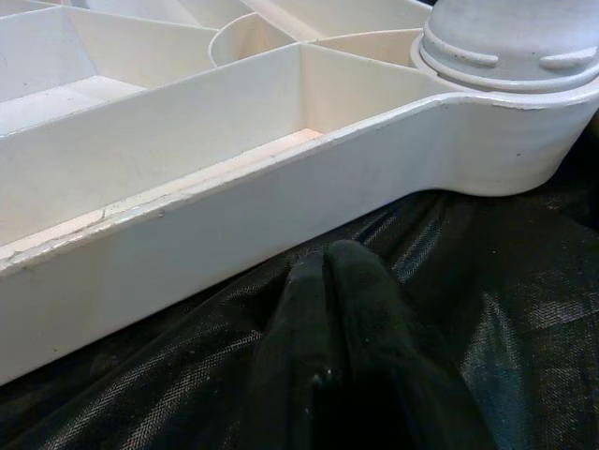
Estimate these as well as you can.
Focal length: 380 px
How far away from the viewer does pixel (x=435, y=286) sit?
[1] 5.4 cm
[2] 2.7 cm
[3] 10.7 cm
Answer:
[3]
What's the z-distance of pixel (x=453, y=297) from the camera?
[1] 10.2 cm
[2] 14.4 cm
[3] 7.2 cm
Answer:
[1]
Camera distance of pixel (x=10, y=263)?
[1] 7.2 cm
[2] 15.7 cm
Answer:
[1]
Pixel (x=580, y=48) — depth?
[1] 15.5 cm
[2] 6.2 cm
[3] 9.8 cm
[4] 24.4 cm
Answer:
[3]
